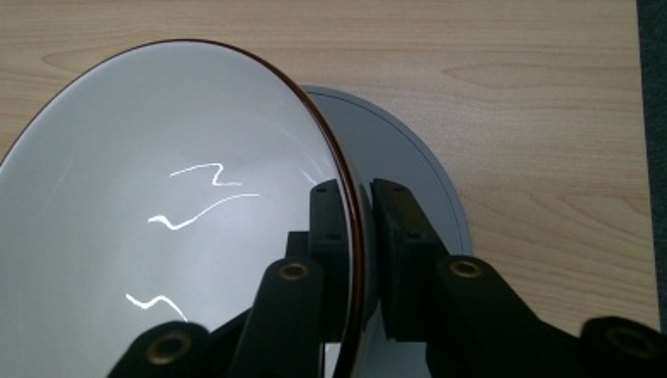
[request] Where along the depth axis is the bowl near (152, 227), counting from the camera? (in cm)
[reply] about 16.8cm
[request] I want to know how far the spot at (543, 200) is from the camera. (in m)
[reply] about 0.161m
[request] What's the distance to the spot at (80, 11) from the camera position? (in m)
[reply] about 0.212m
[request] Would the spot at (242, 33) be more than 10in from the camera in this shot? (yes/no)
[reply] no
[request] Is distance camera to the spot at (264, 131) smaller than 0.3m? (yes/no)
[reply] yes
